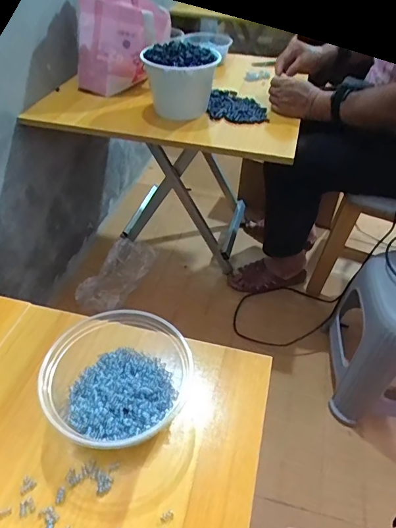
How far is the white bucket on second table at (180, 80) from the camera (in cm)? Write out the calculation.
Opposite edges: (139, 57), (221, 57)
True size ≈ 17.7 cm
Size in the image = 221 − 139 = 82 px
Focal length ≈ 410 px
Depth = focal length × true size ÷ size in the image = 410 × 17.7 ÷ 82 = 88.5 cm
